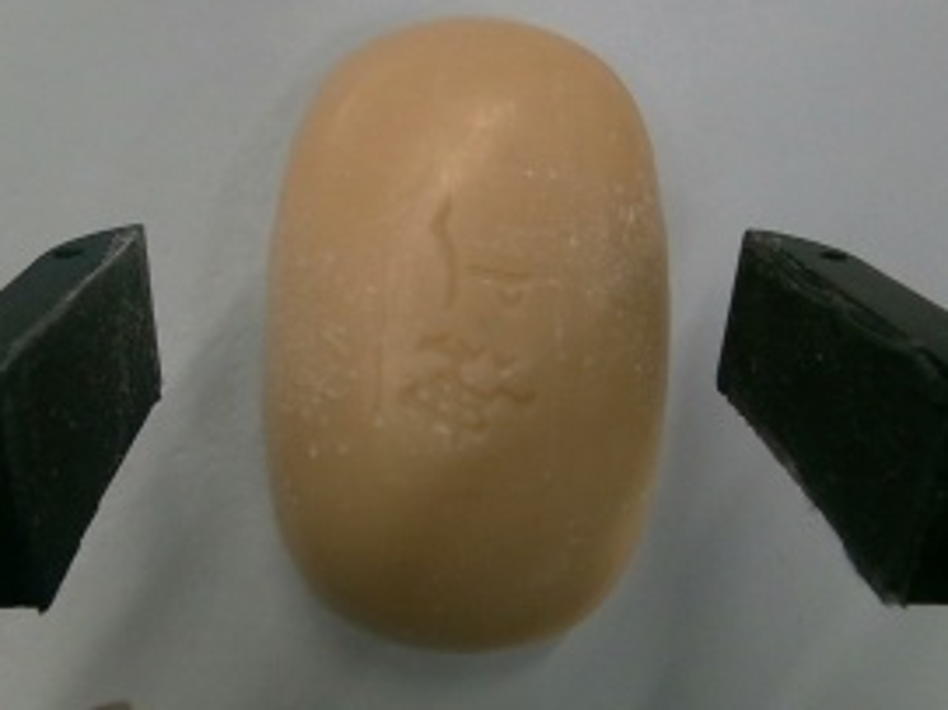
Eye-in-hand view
Prompt: How wide does the hand have to open to take the peach-coloured oval soap bar at [470, 299], in cm? Number only.
Response: 5.5

Prompt: What is the length of the peach-coloured oval soap bar at [470, 299] at its widest or tallest, whichever is longer, in cm? Number only.
Response: 8.9

Prompt: How far from the camera would you say the peach-coloured oval soap bar at [470, 299] is, in cm? Number only.
Response: 10.1

